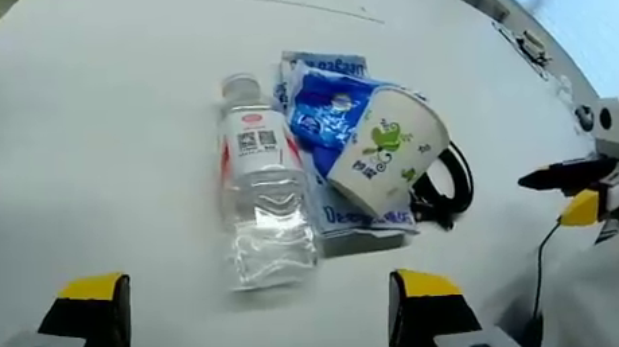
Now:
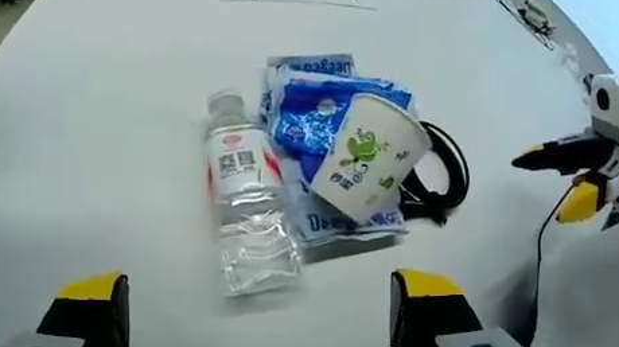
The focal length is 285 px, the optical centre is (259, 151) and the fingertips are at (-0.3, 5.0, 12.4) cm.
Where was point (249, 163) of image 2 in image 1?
[270, 143]
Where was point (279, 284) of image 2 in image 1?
[289, 279]
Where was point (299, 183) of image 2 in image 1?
[314, 174]
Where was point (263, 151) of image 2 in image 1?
[284, 133]
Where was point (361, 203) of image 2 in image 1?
[382, 194]
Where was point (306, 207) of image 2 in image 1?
[321, 199]
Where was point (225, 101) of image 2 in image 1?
[241, 83]
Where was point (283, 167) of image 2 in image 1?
[300, 154]
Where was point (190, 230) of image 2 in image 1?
[195, 218]
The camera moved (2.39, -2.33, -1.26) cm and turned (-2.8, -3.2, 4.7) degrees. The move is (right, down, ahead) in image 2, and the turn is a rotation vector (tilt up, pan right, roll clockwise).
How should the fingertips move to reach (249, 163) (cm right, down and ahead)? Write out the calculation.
Match in image 1: (270, 143)
Lens distortion: small
Corrected for the turn = (270, 143) rotated by (2.8, 3.2, -4.7) degrees = (285, 127)
Disparity in x = 285 - 249 = 36 px
Pixels from centre = 285 - 259 = 26 px
Depth = (focal length * move right - pixels from centre * move ahead) / disparity = (285 * 2.39 - 26 * (-1.26)) / 36 = (681.15 - (-32.76)) / 36 = 713.91 / 36 = 19.8 cm
Right of the camera = (x - centre x) * depth / focal length = (249 - 259) * 19.8 / 285 = -0.7 cm
Down from the camera = (y - centre y) * depth / focal length = (163 - 151) * 19.8 / 285 = 0.8 cm
Offset = (right, down, depth) - fingertips = (-0.7, 0.8, 19.8) - (-0.3, 5.0, 12.4) = (-0.4, -4.2, 7.4) cm
Would closing now pinch that exact spot? no
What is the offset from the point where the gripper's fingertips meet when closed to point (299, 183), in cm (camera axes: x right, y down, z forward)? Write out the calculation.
Match in image 1: (314, 174)
Lens distortion: small
Corrected for the turn = (314, 174) rotated by (2.8, 3.2, -4.7) degrees = (332, 155)
Disparity in x = 332 - 299 = 33 px
Pixels from centre = 332 - 259 = 73 px
Depth = (focal length * move right - pixels from centre * move ahead) / disparity = (285 * 2.39 - 73 * (-1.26)) / 33 = (681.15 - (-91.98)) / 33 = 773.13 / 33 = 23.4 cm
Right of the camera = (x - centre x) * depth / focal length = (299 - 259) * 23.4 / 285 = 3.3 cm
Down from the camera = (y - centre y) * depth / focal length = (183 - 151) * 23.4 / 285 = 2.6 cm
Offset = (right, down, depth) - fingertips = (3.3, 2.6, 23.4) - (-0.3, 5.0, 12.4) = (3.6, -2.4, 11.0) cm
Would closing now pinch that exact spot? no
